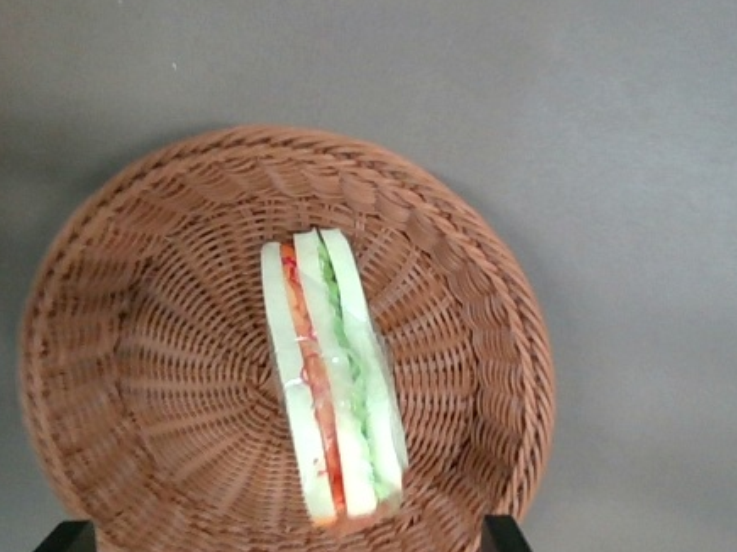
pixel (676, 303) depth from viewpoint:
38 centimeters
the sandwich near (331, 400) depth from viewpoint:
30 centimeters
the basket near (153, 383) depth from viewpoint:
40 centimeters
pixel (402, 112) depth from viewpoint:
37 centimeters
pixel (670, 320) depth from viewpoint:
38 centimeters
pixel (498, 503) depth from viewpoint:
35 centimeters
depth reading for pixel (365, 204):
36 centimeters
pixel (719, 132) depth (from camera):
36 centimeters
